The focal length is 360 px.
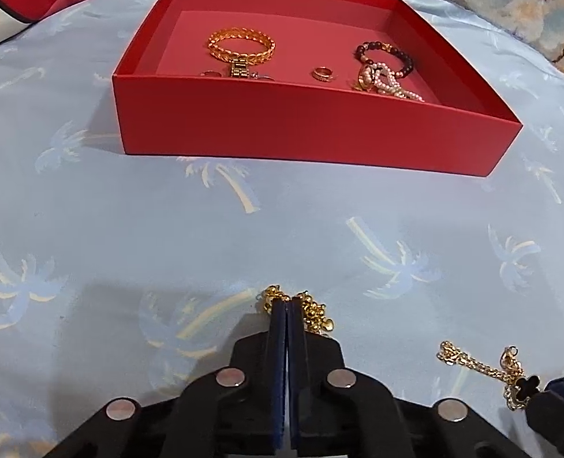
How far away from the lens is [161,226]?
0.152 meters

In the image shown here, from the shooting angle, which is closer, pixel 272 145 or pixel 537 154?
pixel 272 145

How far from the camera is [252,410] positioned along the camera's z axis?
0.072 m

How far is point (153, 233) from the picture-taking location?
5.86 inches

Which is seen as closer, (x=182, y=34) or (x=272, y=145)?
(x=272, y=145)

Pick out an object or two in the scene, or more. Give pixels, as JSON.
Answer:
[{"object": "bunched gold bead chain", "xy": [313, 310]}]

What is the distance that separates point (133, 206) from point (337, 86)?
182 mm

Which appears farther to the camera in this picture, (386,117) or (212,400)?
(386,117)

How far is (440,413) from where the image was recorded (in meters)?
0.064

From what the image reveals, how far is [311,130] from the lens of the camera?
0.582 ft

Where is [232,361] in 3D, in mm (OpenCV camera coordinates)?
(-13, 35, 89)

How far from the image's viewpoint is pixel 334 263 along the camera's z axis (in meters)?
0.156

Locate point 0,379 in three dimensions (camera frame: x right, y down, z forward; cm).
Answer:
(-10.6, 5.8, 9.4)

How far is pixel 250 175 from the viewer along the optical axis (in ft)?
0.596

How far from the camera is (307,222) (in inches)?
6.61

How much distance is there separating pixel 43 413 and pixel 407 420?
11.7cm

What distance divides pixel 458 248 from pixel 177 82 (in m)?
0.164

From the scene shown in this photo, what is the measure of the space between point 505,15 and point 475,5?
0.174ft
